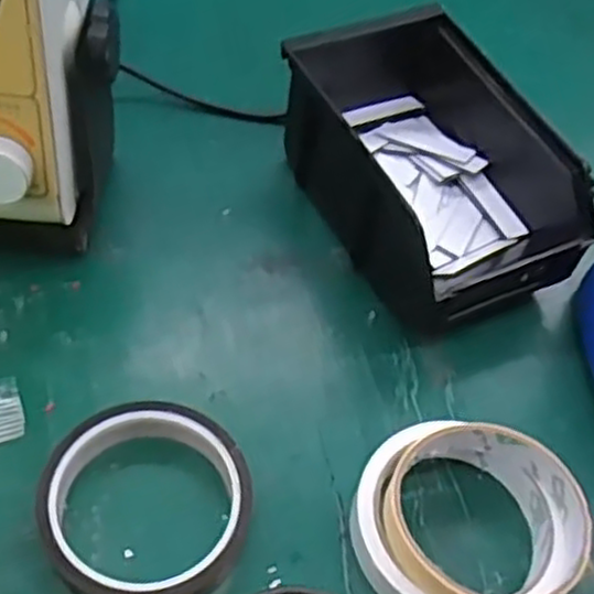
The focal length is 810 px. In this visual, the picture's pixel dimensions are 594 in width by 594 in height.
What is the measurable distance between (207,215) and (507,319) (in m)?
0.179

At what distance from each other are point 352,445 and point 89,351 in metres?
0.141

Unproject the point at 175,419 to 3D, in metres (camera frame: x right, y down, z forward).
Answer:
(-0.056, 0.057, 0.372)

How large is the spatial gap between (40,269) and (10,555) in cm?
15.7

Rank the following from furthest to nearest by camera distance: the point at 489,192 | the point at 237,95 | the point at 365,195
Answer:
the point at 237,95 → the point at 489,192 → the point at 365,195

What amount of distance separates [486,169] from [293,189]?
11.2 cm

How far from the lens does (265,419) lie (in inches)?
15.76

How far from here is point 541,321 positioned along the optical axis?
1.519 ft

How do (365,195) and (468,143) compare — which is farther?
(468,143)

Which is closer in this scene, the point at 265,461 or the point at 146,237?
the point at 265,461

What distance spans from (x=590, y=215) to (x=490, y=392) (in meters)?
0.102

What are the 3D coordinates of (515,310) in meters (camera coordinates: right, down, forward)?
(0.123, 0.008, 0.468)

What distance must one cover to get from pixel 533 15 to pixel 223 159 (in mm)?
270

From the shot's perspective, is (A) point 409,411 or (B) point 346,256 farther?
(B) point 346,256

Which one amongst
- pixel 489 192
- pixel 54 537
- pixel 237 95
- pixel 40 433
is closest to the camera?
pixel 54 537

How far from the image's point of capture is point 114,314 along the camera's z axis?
424mm

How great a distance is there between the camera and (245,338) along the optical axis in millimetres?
426

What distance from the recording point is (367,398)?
1.349ft

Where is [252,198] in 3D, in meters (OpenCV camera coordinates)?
(-0.026, -0.058, 0.483)

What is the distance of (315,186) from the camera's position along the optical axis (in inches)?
18.65

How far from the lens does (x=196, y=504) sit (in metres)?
0.370

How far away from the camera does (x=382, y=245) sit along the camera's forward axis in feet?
1.408

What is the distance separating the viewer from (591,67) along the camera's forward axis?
0.578 metres
